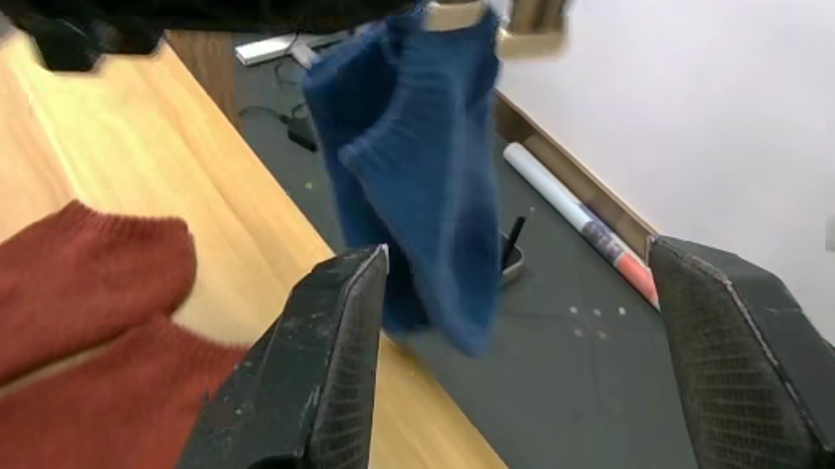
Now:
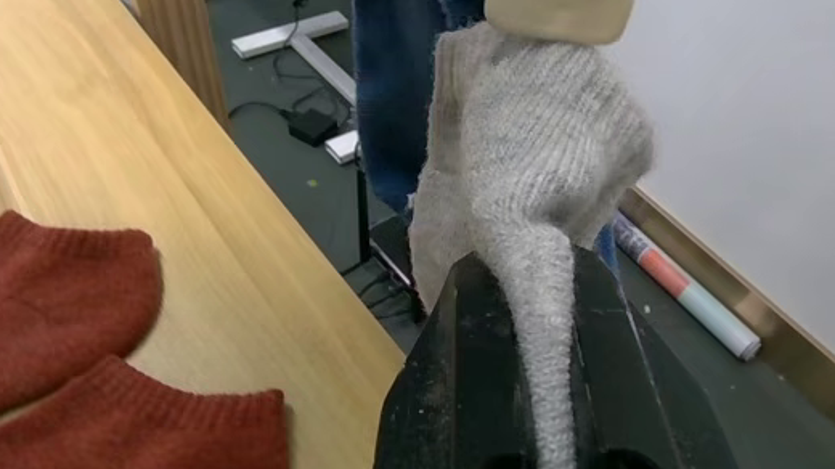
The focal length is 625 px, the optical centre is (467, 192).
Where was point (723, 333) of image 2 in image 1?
hidden
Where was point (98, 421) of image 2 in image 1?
[151, 361]
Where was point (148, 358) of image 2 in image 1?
[188, 316]
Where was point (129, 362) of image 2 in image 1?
[173, 318]
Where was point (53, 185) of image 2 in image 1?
[105, 180]
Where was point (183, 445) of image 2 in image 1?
[217, 380]
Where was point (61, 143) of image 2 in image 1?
[109, 146]
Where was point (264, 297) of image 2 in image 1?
[277, 274]
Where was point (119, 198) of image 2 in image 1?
[159, 192]
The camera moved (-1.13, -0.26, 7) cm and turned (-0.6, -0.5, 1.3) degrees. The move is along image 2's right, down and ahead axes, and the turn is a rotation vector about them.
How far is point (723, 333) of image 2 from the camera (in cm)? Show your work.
Match in image 1: hidden, so can't triangulate
Depth ≈ 100.3 cm
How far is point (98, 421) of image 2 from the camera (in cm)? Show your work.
Match in image 1: (151, 361)
Lens distortion: small
Corrected for the turn = (151, 361) rotated by (0.6, 0.5, -1.3) degrees = (163, 360)
Shift in x = 163 − 98 = 65 px
Pixels from centre = 163 − 467 = -304 px
Depth = (focal length × move right − pixels from centre × move ahead) ÷ shift = (625 × (-1.13) − (-304) × 7) ÷ 65 = (-706.25 − (-2128)) ÷ 65 = 1421.75 ÷ 65 = 21.9 cm
